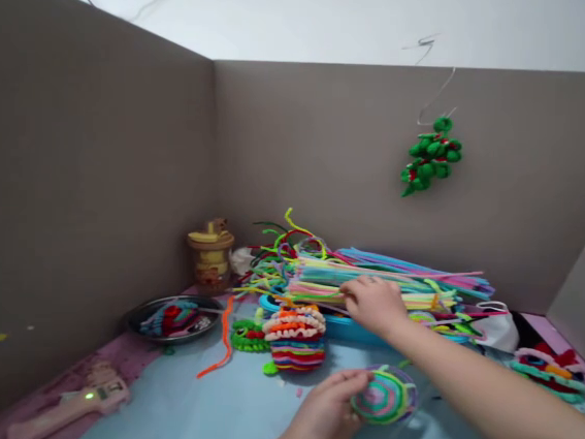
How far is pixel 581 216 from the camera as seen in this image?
683mm

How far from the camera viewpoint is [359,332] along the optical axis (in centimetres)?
56.9

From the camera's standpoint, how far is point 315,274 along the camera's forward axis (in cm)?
56.1

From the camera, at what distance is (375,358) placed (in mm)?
500

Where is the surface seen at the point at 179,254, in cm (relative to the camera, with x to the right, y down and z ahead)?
(-24.4, 10.5, 73.2)

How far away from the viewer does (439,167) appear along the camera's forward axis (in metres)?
0.537

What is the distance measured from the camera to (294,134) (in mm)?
726

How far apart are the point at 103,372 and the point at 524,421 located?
0.493 m

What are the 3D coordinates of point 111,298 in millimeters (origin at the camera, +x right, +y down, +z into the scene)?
(-343, 203, 643)

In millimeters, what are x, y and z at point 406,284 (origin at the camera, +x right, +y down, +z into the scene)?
(217, 165, 584)

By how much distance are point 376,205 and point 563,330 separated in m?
0.518

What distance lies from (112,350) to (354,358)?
37.9cm

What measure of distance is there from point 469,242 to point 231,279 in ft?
1.876

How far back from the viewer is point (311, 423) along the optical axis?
0.956ft

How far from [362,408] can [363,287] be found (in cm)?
19.2

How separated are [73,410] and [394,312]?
414 millimetres

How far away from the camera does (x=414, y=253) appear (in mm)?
787

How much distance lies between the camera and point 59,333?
0.597 m
